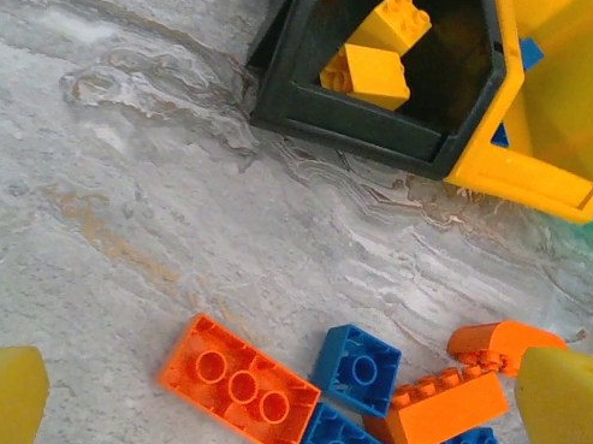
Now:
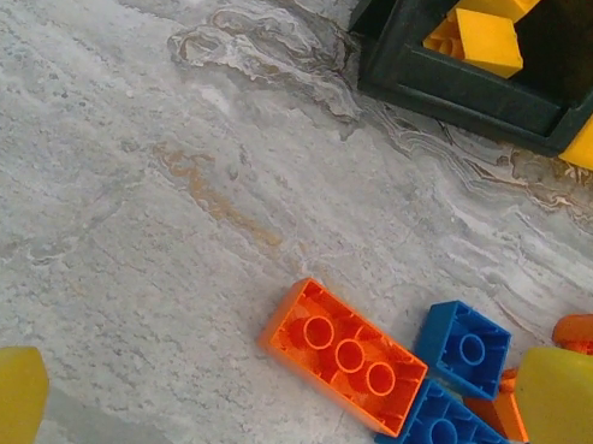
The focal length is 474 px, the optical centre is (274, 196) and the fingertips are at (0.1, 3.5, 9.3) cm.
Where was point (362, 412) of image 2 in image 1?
[255, 441]
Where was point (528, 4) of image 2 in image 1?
[411, 39]
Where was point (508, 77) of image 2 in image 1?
[394, 108]
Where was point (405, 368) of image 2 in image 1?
[300, 394]
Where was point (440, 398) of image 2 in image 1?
[334, 420]
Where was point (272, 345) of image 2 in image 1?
[165, 382]
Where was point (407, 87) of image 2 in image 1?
[296, 121]
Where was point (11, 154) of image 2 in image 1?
out of view
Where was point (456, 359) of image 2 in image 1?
[349, 380]
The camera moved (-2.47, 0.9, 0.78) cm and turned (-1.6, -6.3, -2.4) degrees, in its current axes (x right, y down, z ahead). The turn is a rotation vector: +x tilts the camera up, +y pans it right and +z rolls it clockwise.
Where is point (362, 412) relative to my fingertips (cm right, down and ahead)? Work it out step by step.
Same point in image 1: (255, 441)
Lens distortion: small
Corrected for the turn = (255, 441) rotated by (1.6, 6.3, 2.4) degrees = (297, 425)
Shift in x = 297 − 362 = -65 px
Pixels from centre = 297 − 274 = 23 px
Depth = (focal length × move right − pixels from centre × move ahead) / shift = (474 × (-2.47) − 23 × 0.78) / (-65) = (-1170.78 − 17.94) / (-65) = -1188.72 / (-65) = 18.3 cm
Right of the camera = (x − centre x) × depth / focal length = (362 − 274) × 18.3 / 474 = 3.4 cm
Down from the camera = (y − centre y) × depth / focal length = (412 − 196) × 18.3 / 474 = 8.3 cm
From the fingertips = (right, down, depth) − fingertips = (3.4, 8.3, 18.3) − (0.1, 3.5, 9.3) = (3.3, 4.8, 9.0) cm
Would closing now pinch that exact spot? no
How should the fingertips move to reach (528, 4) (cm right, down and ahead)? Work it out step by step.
Same point in image 1: (411, 39)
Lens distortion: small
Corrected for the turn = (411, 39) rotated by (1.6, 6.3, 2.4) degrees = (478, 25)
Shift in x = 478 − 528 = -50 px
Pixels from centre = 478 − 274 = 204 px
Depth = (focal length × move right − pixels from centre × move ahead) / shift = (474 × (-2.47) − 204 × 0.78) / (-50) = (-1170.78 − 159.12) / (-50) = -1329.9 / (-50) = 26.6 cm
Right of the camera ≈ 14.5 cm
Down from the camera ≈ -11.0 cm
From the fingertips = (right, down, depth) − fingertips = (14.5, -11.0, 26.6) − (0.1, 3.5, 9.3) = (14.4, -14.5, 17.3) cm
Would closing now pinch that exact spot? no
